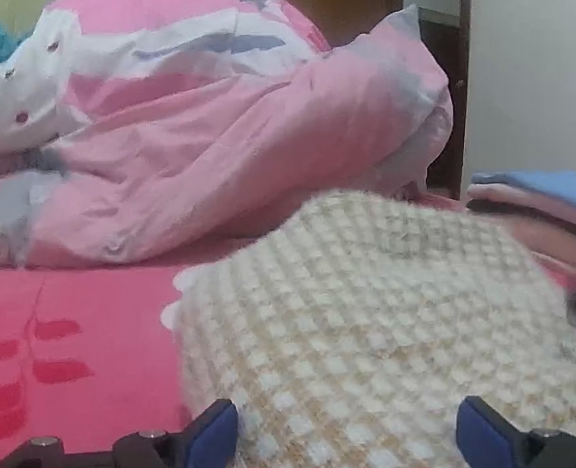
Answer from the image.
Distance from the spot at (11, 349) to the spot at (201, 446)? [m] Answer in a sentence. A straight line from the spot at (201, 446) to the spot at (11, 349) would be 0.336 m long.
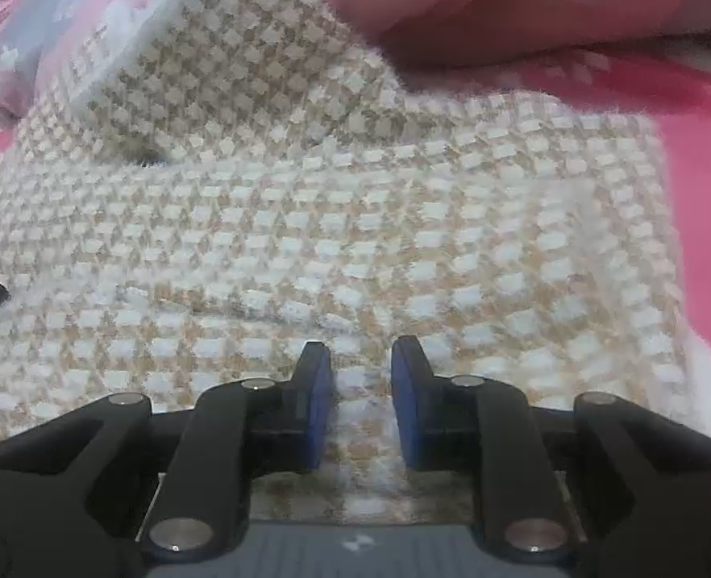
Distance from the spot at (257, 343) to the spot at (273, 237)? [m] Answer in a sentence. A straight line from the spot at (273, 237) to the spot at (257, 343) would be 0.042 m long.
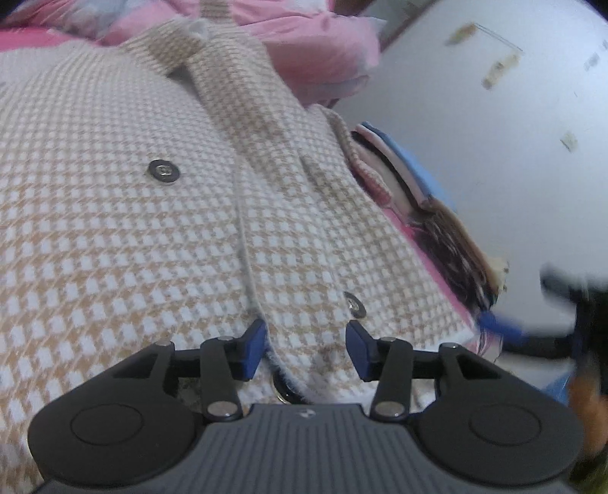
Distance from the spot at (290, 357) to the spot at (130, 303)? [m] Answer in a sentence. A straight line from the spot at (130, 303) to the spot at (290, 357) would be 0.092 m long.
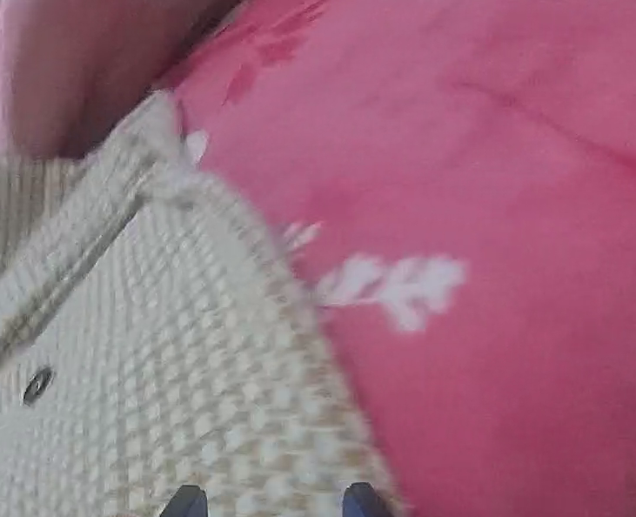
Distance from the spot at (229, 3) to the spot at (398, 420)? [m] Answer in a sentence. A straight line from the spot at (398, 420) to the spot at (229, 3) would be 0.631 m long.
